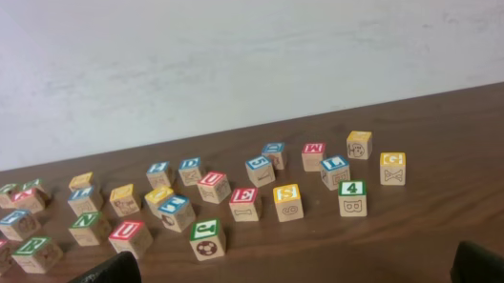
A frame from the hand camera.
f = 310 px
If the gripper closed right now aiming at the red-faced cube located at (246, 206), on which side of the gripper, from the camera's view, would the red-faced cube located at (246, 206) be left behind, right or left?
left

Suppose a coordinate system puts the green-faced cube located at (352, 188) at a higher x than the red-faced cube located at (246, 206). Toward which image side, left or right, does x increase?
right

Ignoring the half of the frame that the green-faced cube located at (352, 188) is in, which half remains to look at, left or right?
left

